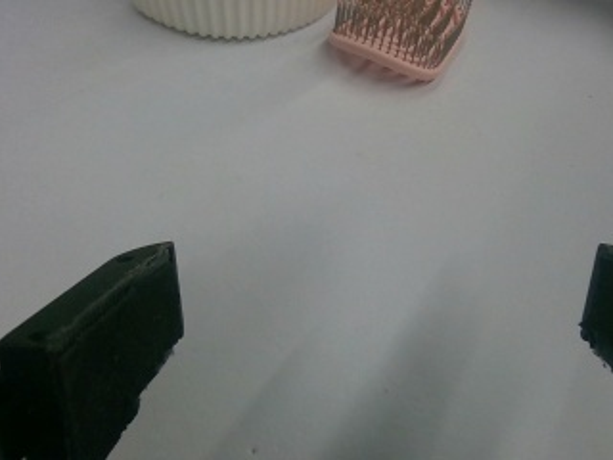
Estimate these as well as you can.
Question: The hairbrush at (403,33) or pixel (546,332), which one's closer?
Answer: pixel (546,332)

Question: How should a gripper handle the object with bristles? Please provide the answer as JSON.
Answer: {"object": "pink hairbrush", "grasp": "close on the solid edges of the base", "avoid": "pressing on or bending the bristles", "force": "gentle"}

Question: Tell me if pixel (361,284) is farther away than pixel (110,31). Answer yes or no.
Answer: no

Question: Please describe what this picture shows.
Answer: The picture shows a pale surface with part of a cream, ribbed object and a pink hairbrush at the top, and two dark gripper fingers at the sides.

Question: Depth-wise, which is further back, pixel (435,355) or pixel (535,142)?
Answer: pixel (535,142)

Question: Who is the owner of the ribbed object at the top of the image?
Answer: The photo cannot tell.

